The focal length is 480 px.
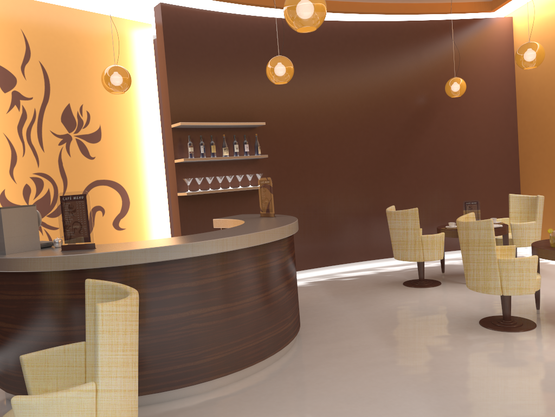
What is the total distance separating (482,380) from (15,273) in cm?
331

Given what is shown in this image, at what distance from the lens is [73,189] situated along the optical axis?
5954 millimetres

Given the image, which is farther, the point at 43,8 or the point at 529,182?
the point at 529,182

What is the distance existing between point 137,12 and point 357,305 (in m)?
4.79

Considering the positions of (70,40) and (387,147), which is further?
(387,147)

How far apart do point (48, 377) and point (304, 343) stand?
2.31 meters

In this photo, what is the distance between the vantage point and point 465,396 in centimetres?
311

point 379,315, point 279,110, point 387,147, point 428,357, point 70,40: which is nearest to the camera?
point 428,357

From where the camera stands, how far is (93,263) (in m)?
3.16

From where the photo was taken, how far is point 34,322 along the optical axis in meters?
3.31

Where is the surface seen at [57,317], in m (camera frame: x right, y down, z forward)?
(-1.49, 0.74, 3.26)

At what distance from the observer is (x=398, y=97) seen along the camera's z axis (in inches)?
298

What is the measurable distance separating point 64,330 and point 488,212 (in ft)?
22.2

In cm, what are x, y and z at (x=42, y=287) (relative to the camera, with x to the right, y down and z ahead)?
(-160, 54, 327)

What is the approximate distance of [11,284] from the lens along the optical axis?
11.0ft

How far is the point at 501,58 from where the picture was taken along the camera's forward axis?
306 inches

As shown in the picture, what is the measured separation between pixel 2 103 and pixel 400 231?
4864 millimetres

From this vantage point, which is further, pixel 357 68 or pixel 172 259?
pixel 357 68

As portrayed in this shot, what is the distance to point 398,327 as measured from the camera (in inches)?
180

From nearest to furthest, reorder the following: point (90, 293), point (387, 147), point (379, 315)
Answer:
point (90, 293)
point (379, 315)
point (387, 147)

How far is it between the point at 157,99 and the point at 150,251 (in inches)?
164

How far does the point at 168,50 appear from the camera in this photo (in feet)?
19.9

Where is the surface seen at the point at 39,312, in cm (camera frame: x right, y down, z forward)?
(-163, 71, 329)
